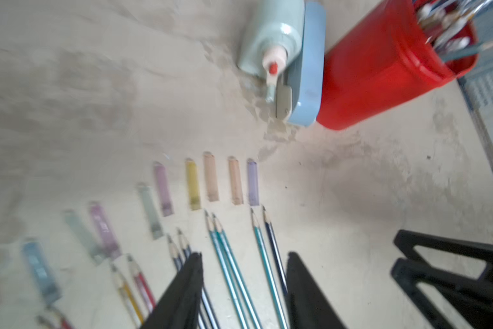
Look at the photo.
### Tell me the sideways offset of the teal pencil seen at (255, 221) relative to the end effector. Use m. Return JSON. Count right as positive.
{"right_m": 0.010}

### The teal pencil seen at (255, 221) — depth (m)? Return JSON.
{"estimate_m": 0.245}

